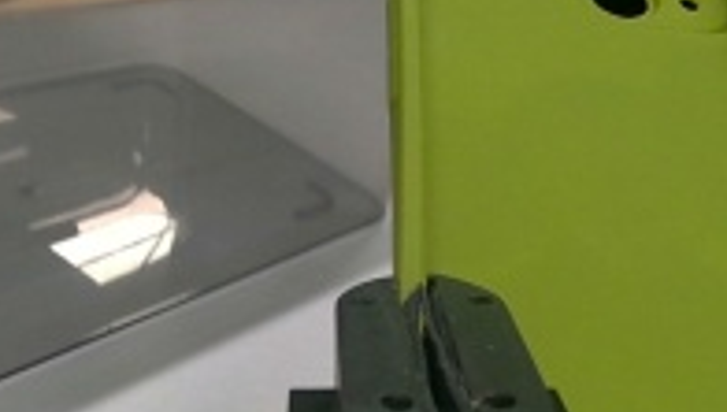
- Could you check which is nearer to the camera, the surface at (131, 76) or the surface at (294, 150)? Tell me briefly.
- The surface at (131, 76).
- For this image, is the surface at (331, 295) less than 40 centimeters away from the camera? (yes/no)
- yes
- Report the depth value at the surface at (150, 350). Answer in a sentence.
- That's 22.7 centimeters.
- Under 10 centimeters from the camera, the surface at (261, 142)? (yes/no)
- no
- Which one's further back, the surface at (669, 399) or the surface at (16, 335)? Answer in a sentence.
- It's the surface at (16, 335).
